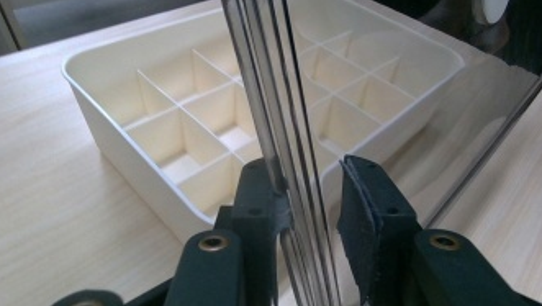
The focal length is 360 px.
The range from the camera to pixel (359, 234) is 89 mm.
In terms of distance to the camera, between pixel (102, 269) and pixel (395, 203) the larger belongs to pixel (102, 269).
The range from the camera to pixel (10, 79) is 351 mm.
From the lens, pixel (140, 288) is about 224 mm away.
